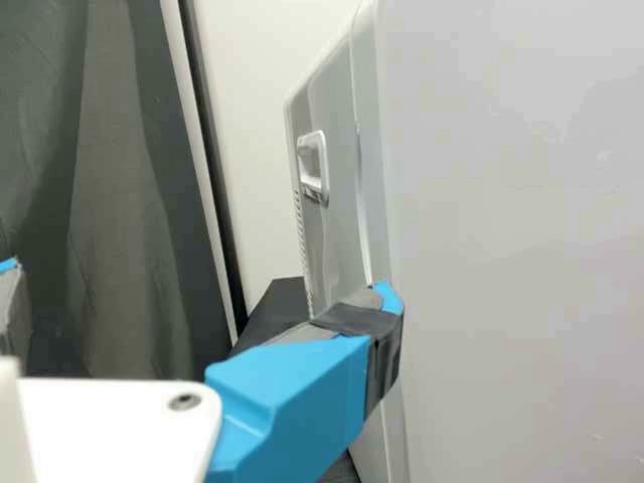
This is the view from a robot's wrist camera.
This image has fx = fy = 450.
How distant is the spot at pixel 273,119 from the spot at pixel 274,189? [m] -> About 0.178 meters.
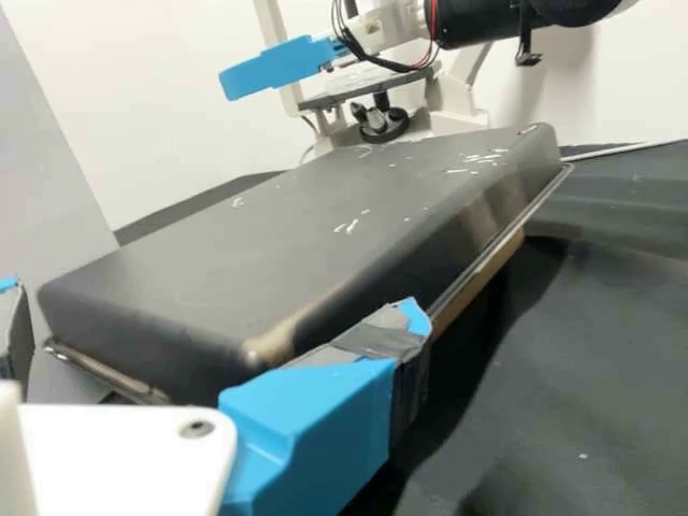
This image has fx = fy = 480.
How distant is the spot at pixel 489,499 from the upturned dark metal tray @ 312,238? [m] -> About 0.162 meters.
